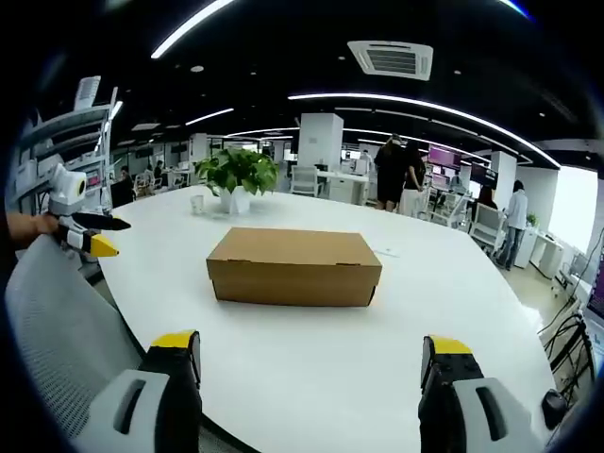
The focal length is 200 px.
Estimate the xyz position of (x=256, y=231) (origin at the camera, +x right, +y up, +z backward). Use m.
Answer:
(-0.117, 0.023, -0.421)

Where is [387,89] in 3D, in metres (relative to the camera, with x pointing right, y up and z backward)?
(1.594, 3.172, -2.998)

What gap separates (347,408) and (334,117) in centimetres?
616.9

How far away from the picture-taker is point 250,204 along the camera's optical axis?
103.2 centimetres

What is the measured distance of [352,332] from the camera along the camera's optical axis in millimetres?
296

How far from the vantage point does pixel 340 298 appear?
346mm

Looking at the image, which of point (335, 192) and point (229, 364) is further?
point (335, 192)

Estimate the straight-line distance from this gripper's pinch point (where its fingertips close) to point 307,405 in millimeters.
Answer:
148

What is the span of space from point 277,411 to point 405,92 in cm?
476.7

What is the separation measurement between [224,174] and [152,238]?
386 millimetres

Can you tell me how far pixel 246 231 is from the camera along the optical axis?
0.421 meters

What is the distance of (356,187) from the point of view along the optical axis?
3.308 m

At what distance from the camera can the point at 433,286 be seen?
422mm

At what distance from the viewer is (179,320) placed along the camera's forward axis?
10.75 inches

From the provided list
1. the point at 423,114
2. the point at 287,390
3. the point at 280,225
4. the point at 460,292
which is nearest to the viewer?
the point at 287,390

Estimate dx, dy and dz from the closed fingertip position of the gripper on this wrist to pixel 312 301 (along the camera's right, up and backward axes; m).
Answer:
(-0.007, -0.050, -0.219)

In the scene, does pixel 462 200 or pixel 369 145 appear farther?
pixel 369 145

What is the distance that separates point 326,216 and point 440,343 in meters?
0.835

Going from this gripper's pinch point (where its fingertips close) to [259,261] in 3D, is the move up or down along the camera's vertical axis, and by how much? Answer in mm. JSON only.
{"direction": "up", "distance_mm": 25}

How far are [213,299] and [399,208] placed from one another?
3.068 m

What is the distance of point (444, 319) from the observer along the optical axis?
0.314 metres

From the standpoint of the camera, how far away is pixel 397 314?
33.6 centimetres

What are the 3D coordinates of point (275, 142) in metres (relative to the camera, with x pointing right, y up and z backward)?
(-1.116, 3.196, -5.718)

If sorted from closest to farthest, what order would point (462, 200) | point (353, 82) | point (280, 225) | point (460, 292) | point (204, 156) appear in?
point (460, 292) < point (280, 225) < point (462, 200) < point (353, 82) < point (204, 156)

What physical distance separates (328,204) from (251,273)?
90.3cm

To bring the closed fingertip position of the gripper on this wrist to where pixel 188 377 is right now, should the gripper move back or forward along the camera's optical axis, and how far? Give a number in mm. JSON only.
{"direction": "back", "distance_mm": 70}

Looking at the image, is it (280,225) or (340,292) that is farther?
(280,225)
